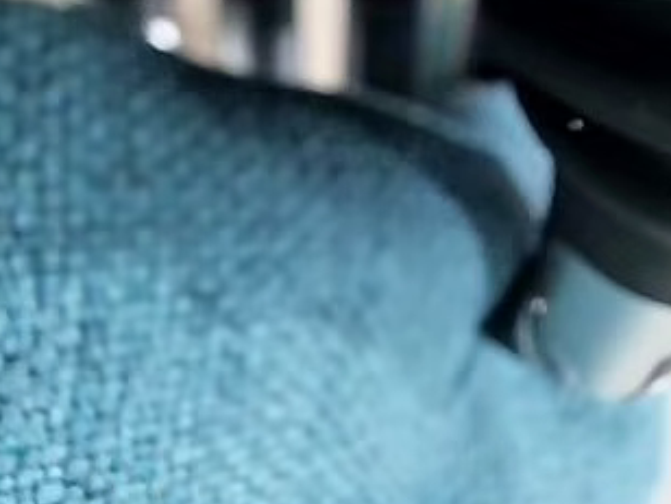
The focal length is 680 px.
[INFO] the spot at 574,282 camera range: 0.084m
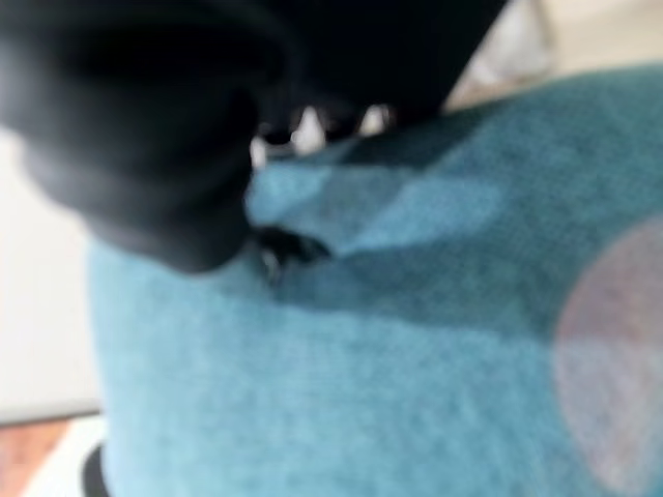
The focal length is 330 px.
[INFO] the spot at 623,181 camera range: 0.076m
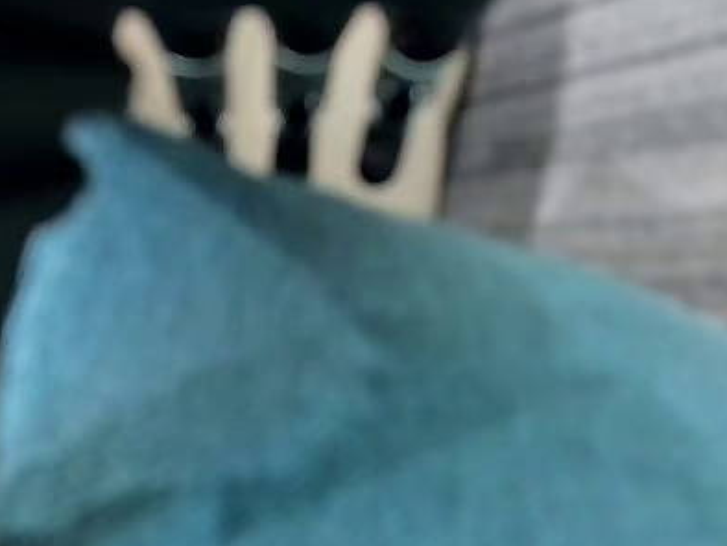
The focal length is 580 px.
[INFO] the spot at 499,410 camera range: 0.085m
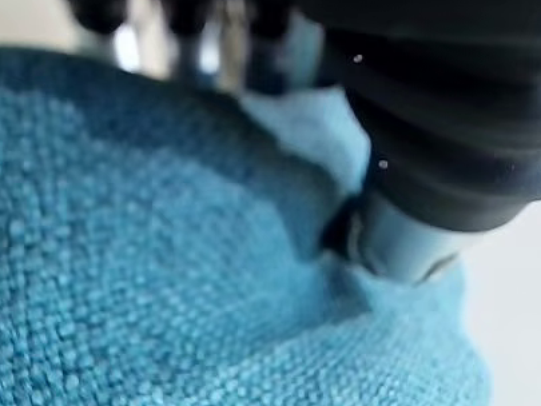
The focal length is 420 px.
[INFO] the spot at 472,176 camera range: 0.070m
